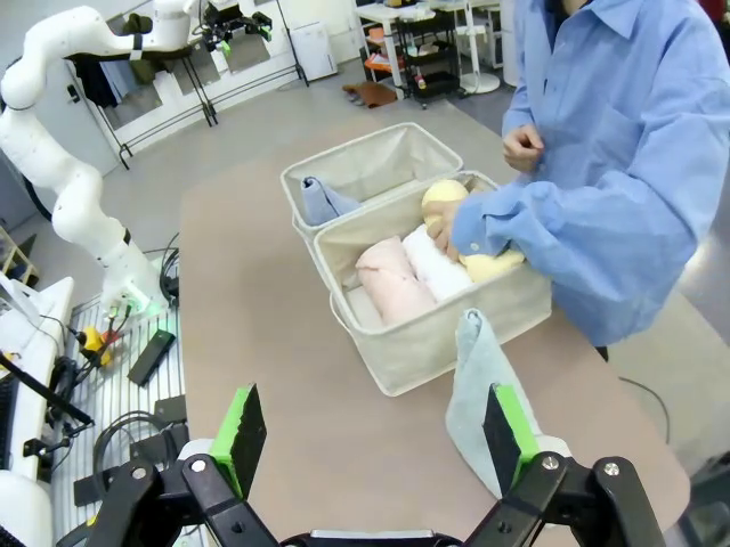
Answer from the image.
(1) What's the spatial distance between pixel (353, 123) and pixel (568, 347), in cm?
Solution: 86.0 centimetres
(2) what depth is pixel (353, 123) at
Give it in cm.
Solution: 111.6 centimetres
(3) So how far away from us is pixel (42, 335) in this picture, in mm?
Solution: 944 millimetres
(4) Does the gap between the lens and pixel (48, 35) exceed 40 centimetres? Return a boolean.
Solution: true
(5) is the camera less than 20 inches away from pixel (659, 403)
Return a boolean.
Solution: false
